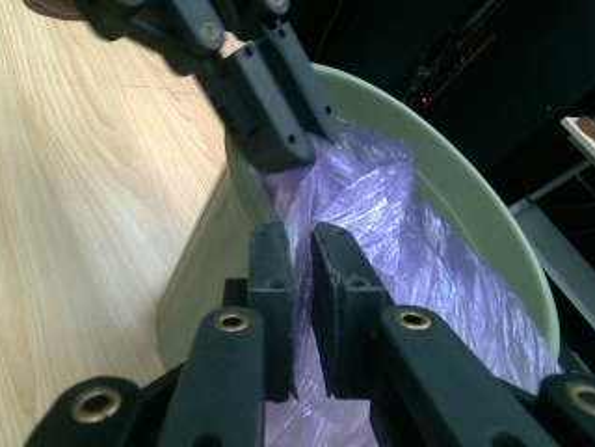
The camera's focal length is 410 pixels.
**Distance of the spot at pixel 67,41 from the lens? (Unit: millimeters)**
437 mm.

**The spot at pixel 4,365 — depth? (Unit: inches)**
9.3 in.

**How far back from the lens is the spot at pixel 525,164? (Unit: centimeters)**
174.8 cm.

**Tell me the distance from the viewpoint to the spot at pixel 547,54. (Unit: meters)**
1.566 m.

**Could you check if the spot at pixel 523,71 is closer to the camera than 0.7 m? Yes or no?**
No.

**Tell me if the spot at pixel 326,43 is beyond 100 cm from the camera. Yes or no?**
Yes.

